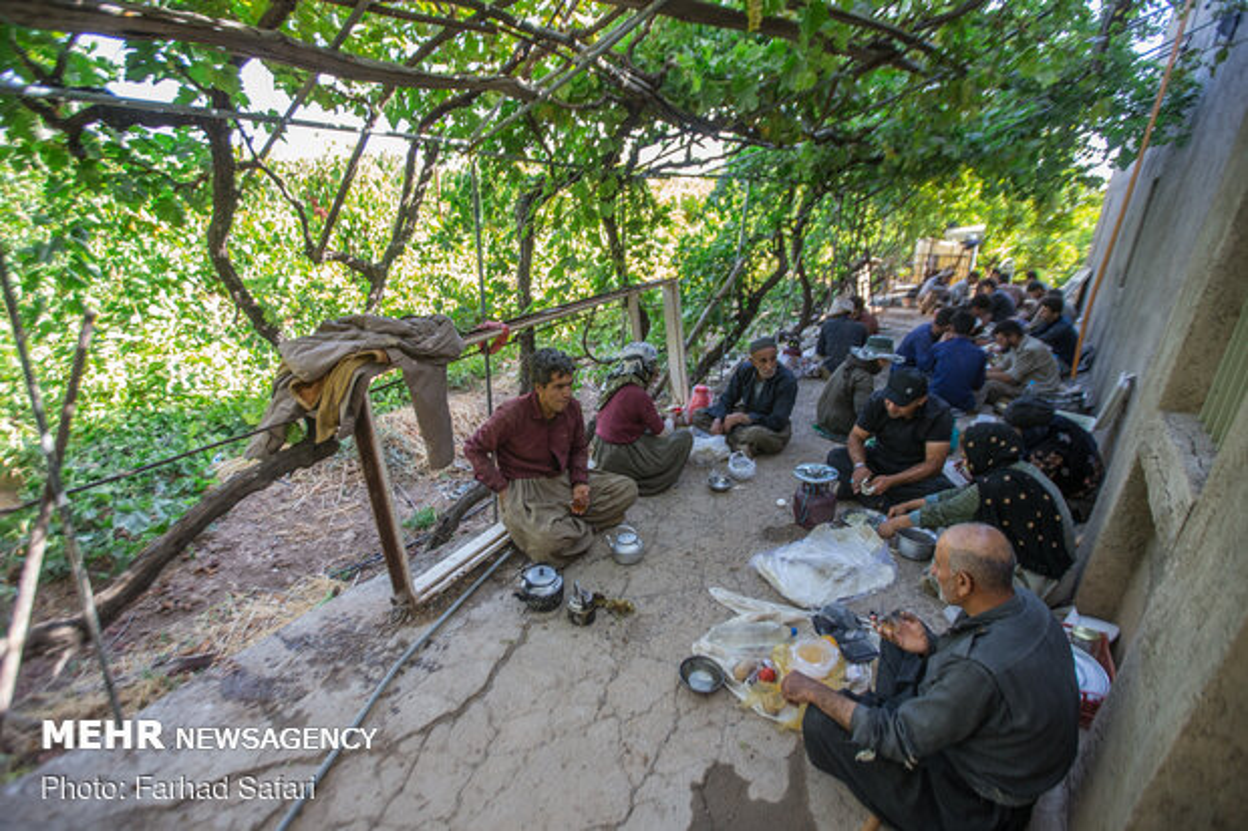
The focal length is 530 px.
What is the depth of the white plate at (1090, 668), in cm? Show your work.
Edges: (1082, 649), (1094, 699)
Actual span ≈ 23.6 cm
Apparent span = √((1094 − 1082)² + (699 − 649)²) = 51 px
Distance from the camera = focal length × actual span ÷ apparent span = 530 × 23.6 ÷ 51 = 245.3 cm
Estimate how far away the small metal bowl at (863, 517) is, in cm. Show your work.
Edges: (840, 514), (885, 521)
Actual span ≈ 35.0 cm
Apparent span = √((885 − 840)² + (521 − 514)²) = 46 px
Distance from the camera = focal length × actual span ÷ apparent span = 530 × 35.0 ÷ 46 = 403.3 cm
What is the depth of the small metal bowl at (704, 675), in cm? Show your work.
Edges: (679, 675), (724, 675)
Actual span ≈ 23.8 cm
Apparent span = 724 − 679 = 45 px
Distance from the camera = focal length × actual span ÷ apparent span = 530 × 23.8 ÷ 45 = 280.3 cm
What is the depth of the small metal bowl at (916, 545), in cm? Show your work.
Edges: (895, 545), (935, 545)
Actual span ≈ 27.8 cm
Apparent span = 935 − 895 = 40 px
Distance from the camera = focal length × actual span ÷ apparent span = 530 × 27.8 ÷ 40 = 368.4 cm
